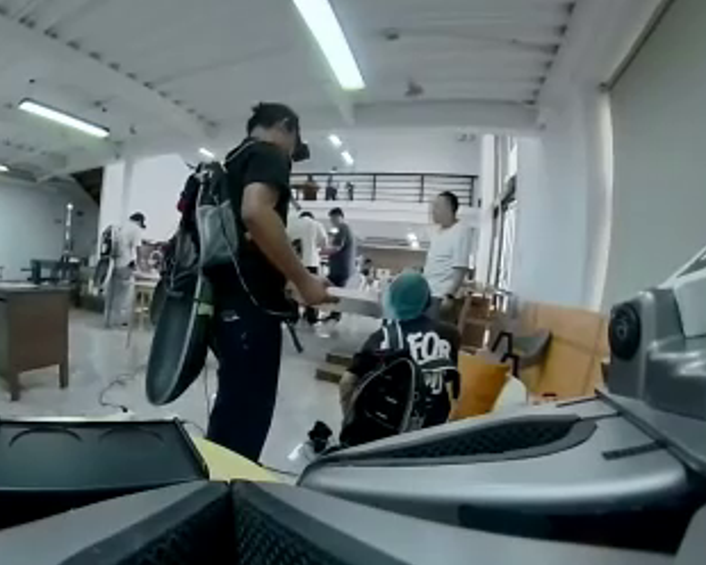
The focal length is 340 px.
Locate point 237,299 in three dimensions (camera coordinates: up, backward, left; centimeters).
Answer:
(-5.3, -108.0, 36.8)

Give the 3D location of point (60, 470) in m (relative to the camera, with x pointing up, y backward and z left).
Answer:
(-0.197, -0.235, 0.287)

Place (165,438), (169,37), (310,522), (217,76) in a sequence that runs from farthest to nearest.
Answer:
(217,76), (169,37), (165,438), (310,522)

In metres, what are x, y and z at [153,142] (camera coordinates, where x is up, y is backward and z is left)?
(2.157, -4.316, 2.748)

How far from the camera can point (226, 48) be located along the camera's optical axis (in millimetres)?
2711

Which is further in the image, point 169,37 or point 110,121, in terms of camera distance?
point 110,121

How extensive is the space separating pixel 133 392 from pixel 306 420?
1.30 metres

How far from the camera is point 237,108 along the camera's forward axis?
3.87 metres

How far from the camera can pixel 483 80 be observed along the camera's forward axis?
3.40 metres

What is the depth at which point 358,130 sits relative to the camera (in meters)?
4.18

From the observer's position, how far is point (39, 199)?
3.82 meters

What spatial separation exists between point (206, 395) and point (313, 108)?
3.50 meters

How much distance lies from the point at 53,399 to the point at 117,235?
275.2 centimetres

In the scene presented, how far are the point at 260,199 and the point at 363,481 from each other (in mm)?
1046

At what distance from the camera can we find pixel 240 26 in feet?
7.95

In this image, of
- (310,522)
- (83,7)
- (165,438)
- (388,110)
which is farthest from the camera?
(388,110)

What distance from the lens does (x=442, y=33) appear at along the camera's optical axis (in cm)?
267.5

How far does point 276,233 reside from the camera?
3.482ft

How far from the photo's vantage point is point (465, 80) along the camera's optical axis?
3.44m

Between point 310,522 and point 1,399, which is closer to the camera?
point 310,522

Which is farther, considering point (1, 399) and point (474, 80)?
point (474, 80)

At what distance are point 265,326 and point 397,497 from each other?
1.07 meters

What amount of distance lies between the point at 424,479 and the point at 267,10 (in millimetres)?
3105
